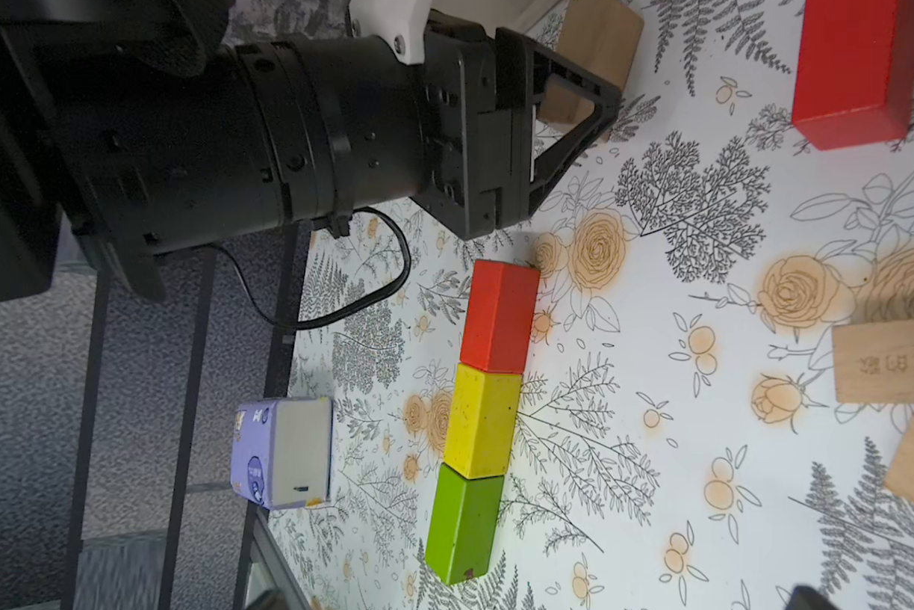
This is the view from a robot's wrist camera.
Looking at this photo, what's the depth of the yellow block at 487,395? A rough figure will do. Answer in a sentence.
Seen from the camera, the yellow block at 487,395 lies at a depth of 293 mm.
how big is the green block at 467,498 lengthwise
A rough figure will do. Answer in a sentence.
In real life, the green block at 467,498 is about 62 mm long.
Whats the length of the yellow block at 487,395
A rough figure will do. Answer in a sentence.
The maximum extent of the yellow block at 487,395 is roughly 59 mm.
